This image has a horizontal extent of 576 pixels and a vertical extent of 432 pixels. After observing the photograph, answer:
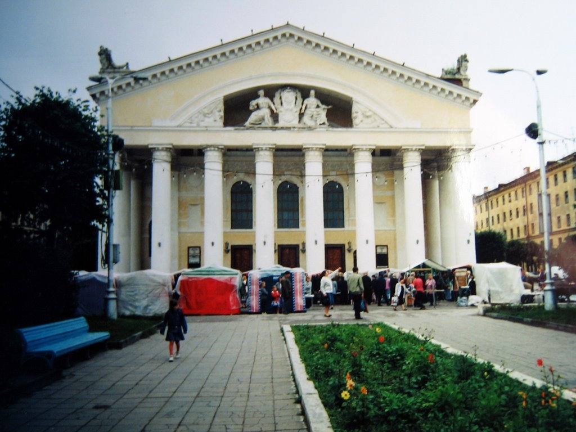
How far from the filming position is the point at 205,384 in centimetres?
1004

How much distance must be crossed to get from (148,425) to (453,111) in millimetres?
35305

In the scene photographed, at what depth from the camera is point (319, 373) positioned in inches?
375

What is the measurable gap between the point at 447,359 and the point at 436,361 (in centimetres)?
56

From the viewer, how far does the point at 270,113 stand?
3891cm

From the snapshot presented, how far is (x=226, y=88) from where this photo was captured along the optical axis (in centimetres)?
3822

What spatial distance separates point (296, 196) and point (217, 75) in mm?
9745

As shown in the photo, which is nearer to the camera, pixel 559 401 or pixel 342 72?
pixel 559 401

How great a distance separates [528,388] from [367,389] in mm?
1950

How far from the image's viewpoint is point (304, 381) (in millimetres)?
8969

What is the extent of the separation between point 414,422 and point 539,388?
6.28 feet

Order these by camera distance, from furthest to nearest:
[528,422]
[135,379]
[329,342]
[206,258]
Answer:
[206,258]
[329,342]
[135,379]
[528,422]

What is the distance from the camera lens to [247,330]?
19.5 meters

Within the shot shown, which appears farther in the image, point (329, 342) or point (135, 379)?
point (329, 342)

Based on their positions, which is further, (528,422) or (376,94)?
(376,94)

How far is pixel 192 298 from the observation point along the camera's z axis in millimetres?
27344

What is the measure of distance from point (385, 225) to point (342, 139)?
7.46 metres

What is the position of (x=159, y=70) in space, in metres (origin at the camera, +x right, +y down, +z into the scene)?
(-7.92, -8.96, 37.28)

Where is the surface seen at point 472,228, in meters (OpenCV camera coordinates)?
(11.79, 0.81, 38.59)

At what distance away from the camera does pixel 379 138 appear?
38.3m

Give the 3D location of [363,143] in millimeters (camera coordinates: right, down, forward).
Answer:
(4733, -4556, 38125)

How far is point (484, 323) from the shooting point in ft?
64.5

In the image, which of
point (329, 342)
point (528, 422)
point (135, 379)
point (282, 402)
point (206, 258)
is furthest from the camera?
point (206, 258)
